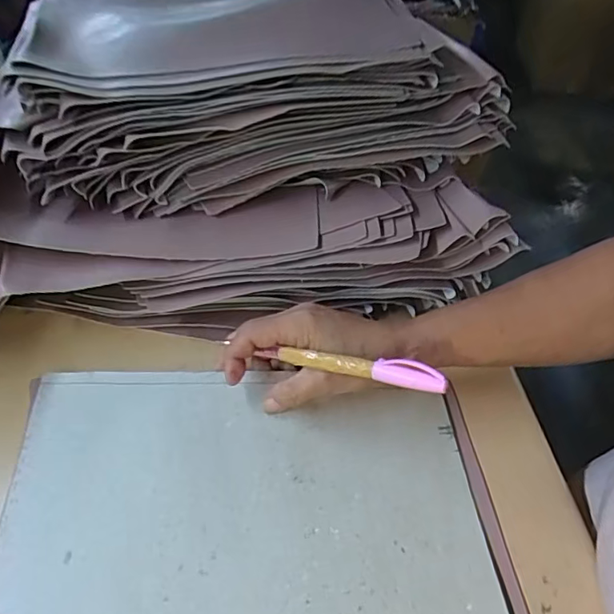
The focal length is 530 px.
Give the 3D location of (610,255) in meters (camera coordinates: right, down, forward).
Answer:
(0.200, -0.033, 0.341)

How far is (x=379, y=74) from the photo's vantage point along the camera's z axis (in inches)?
16.68

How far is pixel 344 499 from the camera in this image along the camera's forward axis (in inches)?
12.56

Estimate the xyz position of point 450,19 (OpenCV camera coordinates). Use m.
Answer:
(0.468, -0.918, 1.799)

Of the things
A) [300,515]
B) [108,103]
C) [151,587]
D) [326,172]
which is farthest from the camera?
[326,172]

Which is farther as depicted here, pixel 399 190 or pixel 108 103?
pixel 399 190

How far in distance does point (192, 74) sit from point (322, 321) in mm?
205

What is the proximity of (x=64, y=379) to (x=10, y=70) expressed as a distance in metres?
0.203

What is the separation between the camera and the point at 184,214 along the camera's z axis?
1.393 ft

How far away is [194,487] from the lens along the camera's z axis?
0.320 meters

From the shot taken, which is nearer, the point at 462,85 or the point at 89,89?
the point at 89,89

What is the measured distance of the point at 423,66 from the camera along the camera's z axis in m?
0.434

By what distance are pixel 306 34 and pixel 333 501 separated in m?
0.428

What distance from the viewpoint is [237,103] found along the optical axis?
40.2 cm

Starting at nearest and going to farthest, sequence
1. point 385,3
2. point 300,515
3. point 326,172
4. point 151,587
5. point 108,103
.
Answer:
point 151,587
point 300,515
point 108,103
point 326,172
point 385,3

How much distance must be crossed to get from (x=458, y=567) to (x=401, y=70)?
14.22 inches

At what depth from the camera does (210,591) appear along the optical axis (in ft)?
0.910

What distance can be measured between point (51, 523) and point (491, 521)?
10.38 inches

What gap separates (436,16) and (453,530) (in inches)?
72.06

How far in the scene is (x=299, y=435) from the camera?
1.133ft

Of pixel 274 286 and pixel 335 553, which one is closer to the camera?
pixel 335 553

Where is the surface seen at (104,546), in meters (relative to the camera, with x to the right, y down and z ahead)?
(-0.114, 0.136, 0.293)

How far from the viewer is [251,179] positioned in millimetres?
423
